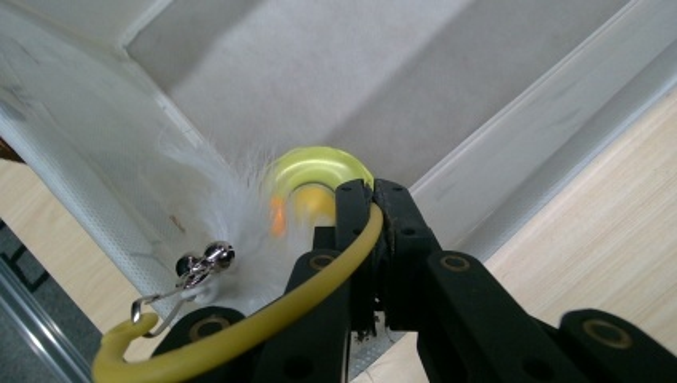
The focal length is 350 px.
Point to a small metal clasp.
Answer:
(198,267)

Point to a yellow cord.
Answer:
(264,319)

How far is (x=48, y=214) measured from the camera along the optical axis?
1.038ft

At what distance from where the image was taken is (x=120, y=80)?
256 millimetres

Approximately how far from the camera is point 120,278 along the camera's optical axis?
1.032 ft

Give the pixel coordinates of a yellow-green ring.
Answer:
(318, 169)

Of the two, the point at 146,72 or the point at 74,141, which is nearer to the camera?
the point at 74,141

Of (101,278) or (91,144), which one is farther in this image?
(101,278)

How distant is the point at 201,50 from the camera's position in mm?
303

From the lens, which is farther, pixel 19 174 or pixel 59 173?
pixel 19 174

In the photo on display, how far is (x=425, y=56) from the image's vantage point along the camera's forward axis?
0.973 feet

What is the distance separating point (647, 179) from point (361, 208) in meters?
0.325

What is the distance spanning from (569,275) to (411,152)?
175 millimetres

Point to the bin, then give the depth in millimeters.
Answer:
(360,72), 299 millimeters

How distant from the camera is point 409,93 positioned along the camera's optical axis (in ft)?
0.976

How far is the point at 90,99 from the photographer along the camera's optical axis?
18.3cm

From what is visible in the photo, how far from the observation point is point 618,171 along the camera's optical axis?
0.974ft

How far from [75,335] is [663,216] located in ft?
4.180

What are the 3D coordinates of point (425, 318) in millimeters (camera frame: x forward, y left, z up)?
(77, -19, -28)

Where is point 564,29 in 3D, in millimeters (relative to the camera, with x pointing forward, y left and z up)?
(289, -190, 137)

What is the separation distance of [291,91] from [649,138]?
1.019 feet
